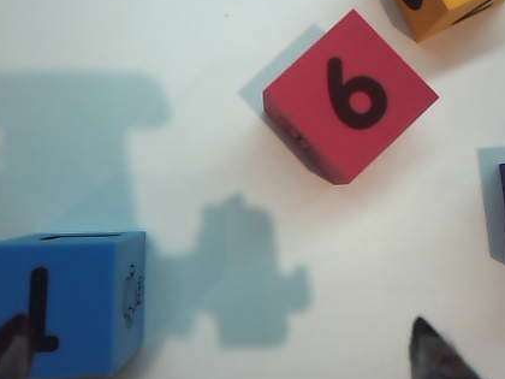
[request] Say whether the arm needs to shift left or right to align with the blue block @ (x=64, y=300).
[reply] Left, that's it.
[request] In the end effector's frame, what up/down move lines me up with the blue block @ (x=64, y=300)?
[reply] Move 8.0 cm down.
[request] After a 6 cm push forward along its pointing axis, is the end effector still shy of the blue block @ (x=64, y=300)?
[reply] Yep
